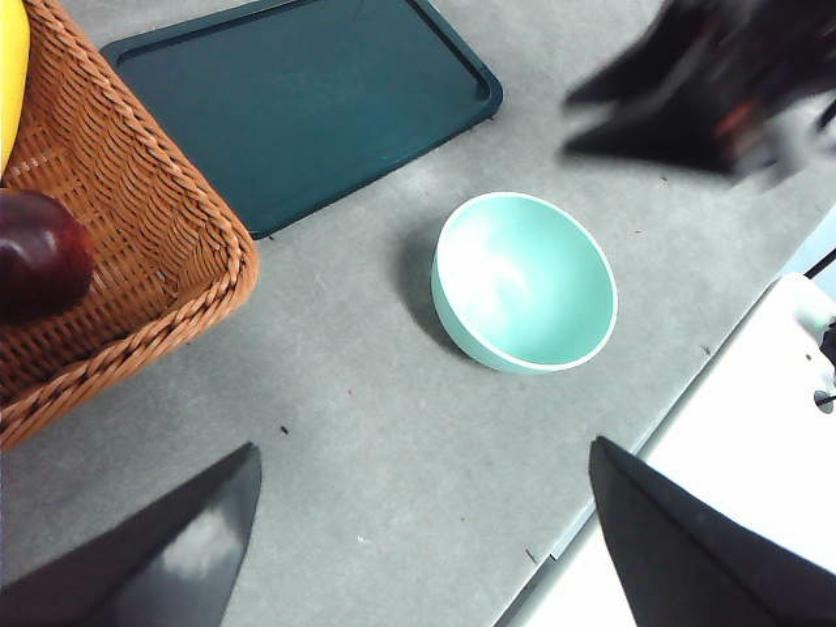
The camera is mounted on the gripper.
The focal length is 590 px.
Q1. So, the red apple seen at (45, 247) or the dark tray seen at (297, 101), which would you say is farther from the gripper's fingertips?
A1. the dark tray

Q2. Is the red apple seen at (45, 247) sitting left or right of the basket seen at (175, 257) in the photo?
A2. left

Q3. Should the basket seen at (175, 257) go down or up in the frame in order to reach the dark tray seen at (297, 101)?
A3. up

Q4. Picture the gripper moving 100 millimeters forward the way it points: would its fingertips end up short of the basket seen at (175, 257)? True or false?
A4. true

